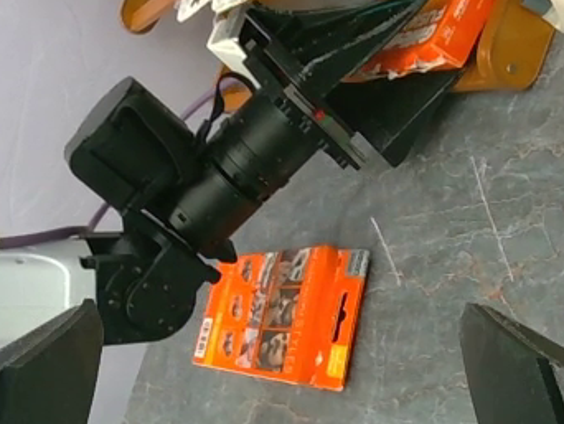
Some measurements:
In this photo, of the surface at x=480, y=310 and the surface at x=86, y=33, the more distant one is the surface at x=86, y=33.
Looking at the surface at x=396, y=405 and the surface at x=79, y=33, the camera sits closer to the surface at x=396, y=405.
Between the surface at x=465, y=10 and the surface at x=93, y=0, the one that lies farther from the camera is the surface at x=93, y=0.
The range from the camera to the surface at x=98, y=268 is 38.8 centimetres.
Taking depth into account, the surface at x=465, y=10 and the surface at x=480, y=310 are 26.8 centimetres apart.
